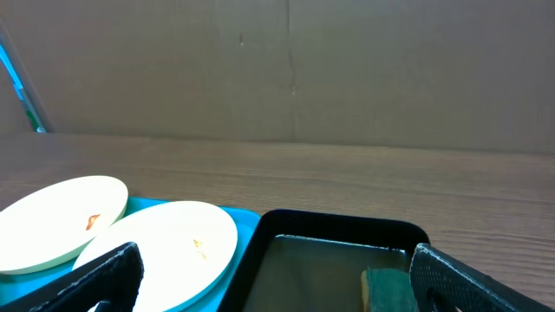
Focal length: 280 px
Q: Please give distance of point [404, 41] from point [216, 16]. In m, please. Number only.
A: 0.364
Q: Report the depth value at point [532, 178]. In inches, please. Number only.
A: 17.7
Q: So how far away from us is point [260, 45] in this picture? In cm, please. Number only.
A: 57.0
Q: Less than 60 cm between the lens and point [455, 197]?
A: yes
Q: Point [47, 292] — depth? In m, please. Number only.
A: 0.061
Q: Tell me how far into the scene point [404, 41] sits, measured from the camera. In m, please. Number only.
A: 0.500
